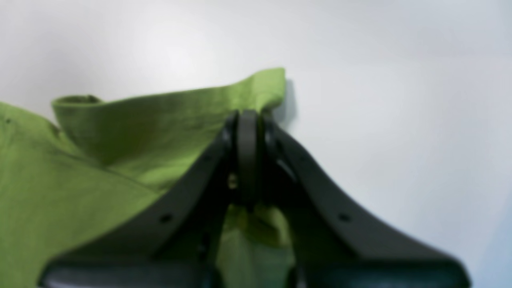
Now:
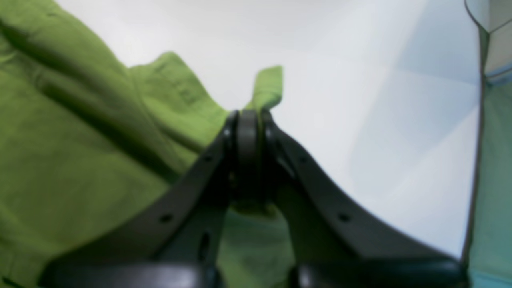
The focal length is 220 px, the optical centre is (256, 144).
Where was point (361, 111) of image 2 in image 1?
[497, 166]
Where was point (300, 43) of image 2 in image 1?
[343, 48]
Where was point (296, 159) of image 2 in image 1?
on the gripper
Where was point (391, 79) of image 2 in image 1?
out of view
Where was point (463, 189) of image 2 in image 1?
out of view
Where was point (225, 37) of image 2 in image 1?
[206, 78]
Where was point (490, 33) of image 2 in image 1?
out of view
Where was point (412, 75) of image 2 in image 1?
out of view
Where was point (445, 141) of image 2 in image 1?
out of view
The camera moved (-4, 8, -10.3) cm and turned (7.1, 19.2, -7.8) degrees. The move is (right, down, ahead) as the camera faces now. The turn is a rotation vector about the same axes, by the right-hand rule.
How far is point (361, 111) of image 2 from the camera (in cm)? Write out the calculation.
Same point in image 1: (497, 166)
Lens distortion: too large to triangulate
Depth: about 24.8 cm
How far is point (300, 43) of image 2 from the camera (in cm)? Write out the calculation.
Same point in image 1: (343, 48)
Lens distortion: small
Without the rotation = (343, 48) rotated by (-7.1, -19.2, 7.8) degrees = (272, 91)
Disparity in y = 91 - 43 = 48 px
Pixels from centre = 91 - 144 = -53 px
Depth = (focal length * move down - pixels from centre * move ahead) / disparity = (220 * 8 - (-53) * (-10.3)) / 48 = (1760 - 545.9) / 48 = 1214.1 / 48 = 25.3 cm
